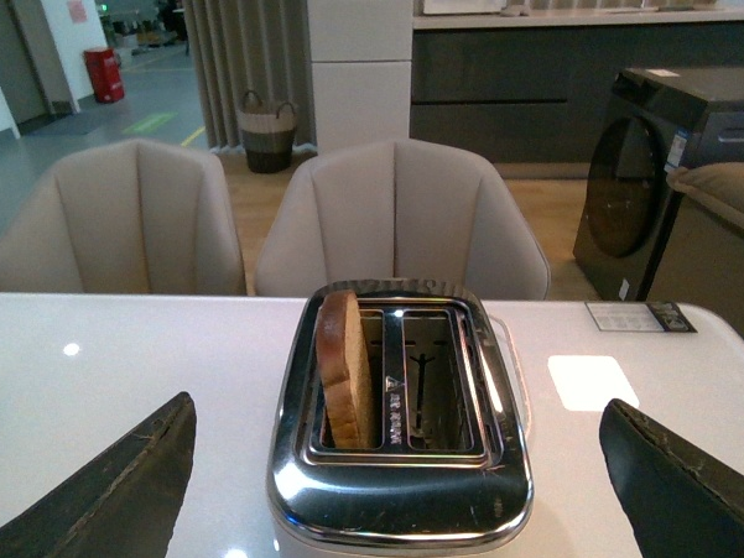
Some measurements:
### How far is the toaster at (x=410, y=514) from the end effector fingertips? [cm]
I'd put it at 18.1 centimetres.

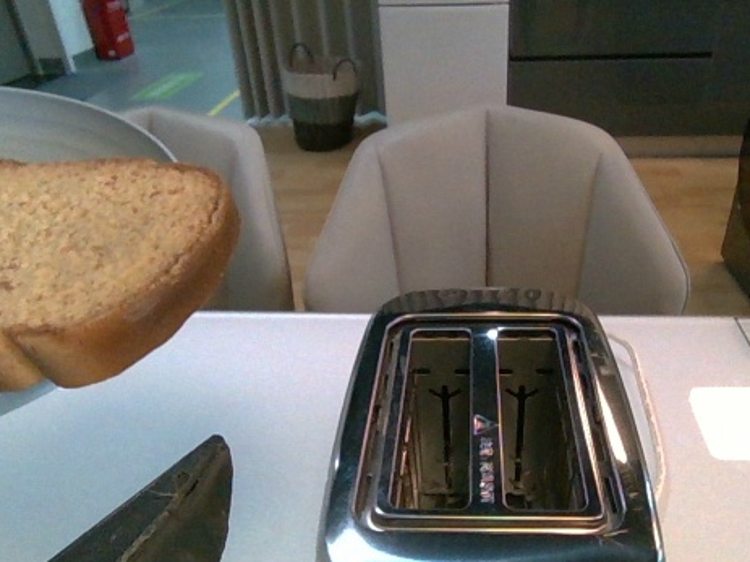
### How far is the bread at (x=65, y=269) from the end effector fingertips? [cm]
I'd put it at 16.1 centimetres.

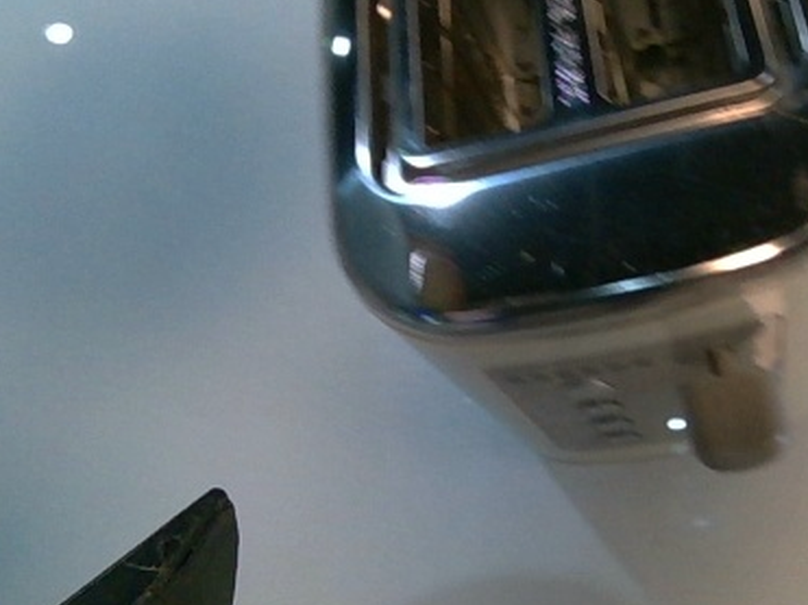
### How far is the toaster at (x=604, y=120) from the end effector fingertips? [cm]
I'd put it at 15.5 centimetres.

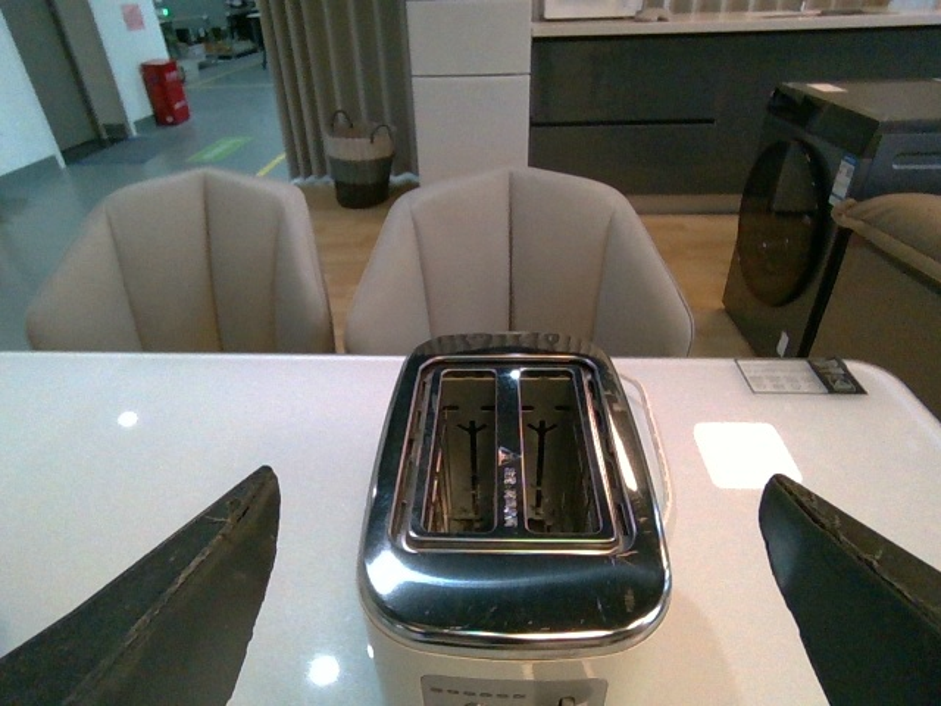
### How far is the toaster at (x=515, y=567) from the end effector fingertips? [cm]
I'd put it at 19.2 centimetres.

